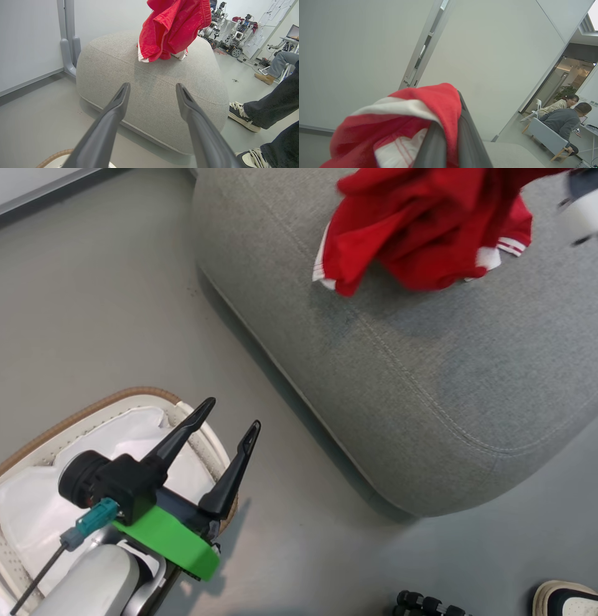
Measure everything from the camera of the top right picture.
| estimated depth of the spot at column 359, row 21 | 45.1cm |
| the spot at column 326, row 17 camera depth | 40.9cm |
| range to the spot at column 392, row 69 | 57.6cm |
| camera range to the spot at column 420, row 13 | 51.2cm |
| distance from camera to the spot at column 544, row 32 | 76.7cm |
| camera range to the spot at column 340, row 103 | 55.9cm |
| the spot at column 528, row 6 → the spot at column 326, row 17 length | 97.7cm |
